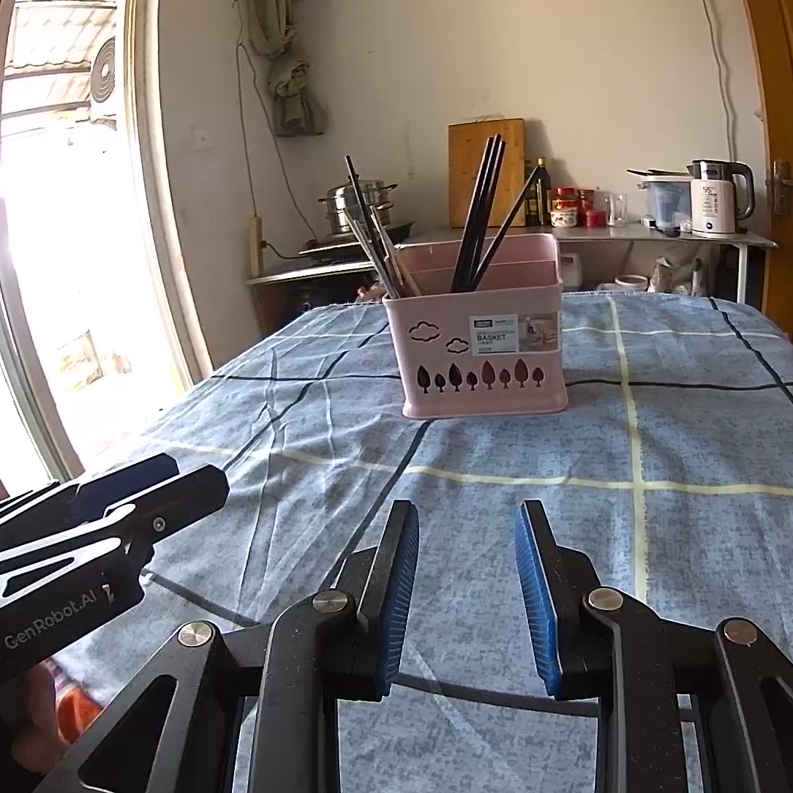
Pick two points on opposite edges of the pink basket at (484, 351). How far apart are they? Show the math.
Actual size ≈ 13.8 cm
Opposite edges: (390, 330), (558, 322)
Size in pixels = √((558 - 390)² + (330 - 322)²) = 168 px
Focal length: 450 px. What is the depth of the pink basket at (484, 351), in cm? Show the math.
Distance from the camera = focal length × actual size / size in pixels = 450 × 13.8 / 168 = 37.0 cm
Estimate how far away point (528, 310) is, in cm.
34.8
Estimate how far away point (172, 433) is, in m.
0.42
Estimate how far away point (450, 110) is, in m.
1.54
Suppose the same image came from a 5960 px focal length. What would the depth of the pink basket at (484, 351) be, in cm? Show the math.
Distance from the camera = focal length × actual size / size in pixels = 5960 × 13.8 / 168 = 489.6 cm
